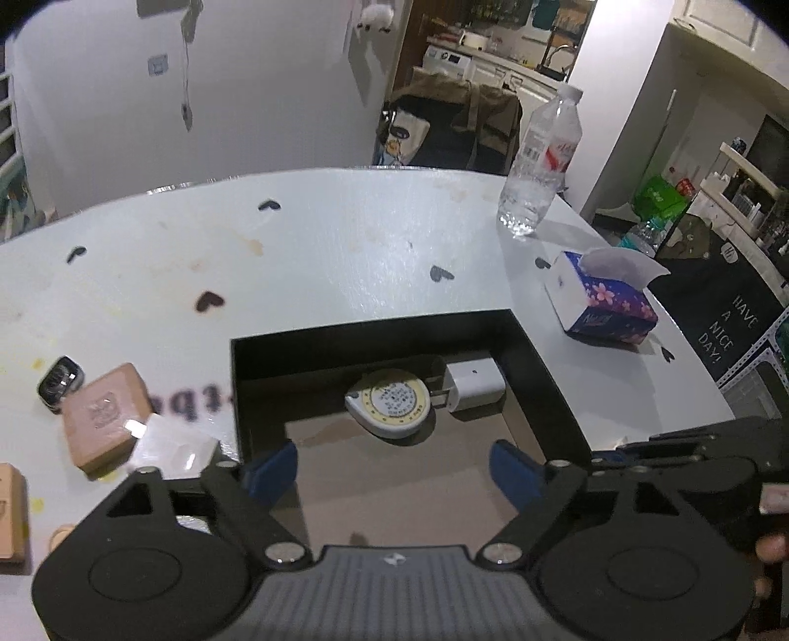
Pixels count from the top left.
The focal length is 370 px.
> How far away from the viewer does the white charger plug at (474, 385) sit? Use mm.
269 millimeters
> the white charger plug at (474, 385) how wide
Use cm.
4.9 centimeters
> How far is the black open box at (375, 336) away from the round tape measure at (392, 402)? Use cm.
4.8 centimeters
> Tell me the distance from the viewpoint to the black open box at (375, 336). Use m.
0.246 meters
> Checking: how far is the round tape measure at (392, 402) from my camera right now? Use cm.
25.7 centimeters
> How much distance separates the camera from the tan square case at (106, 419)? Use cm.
20.3 centimeters
